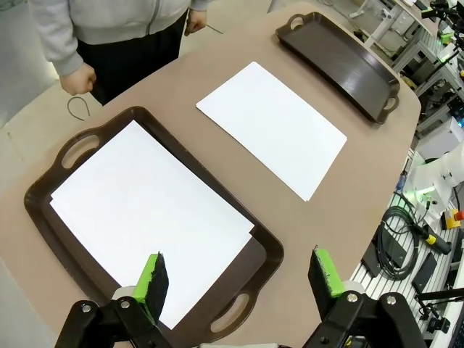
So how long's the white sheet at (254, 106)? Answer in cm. 29.6 centimeters
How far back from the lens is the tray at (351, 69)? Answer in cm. 69.5 centimeters
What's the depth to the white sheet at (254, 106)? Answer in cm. 55.4 centimeters
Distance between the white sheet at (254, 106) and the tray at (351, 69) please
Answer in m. 0.391 meters
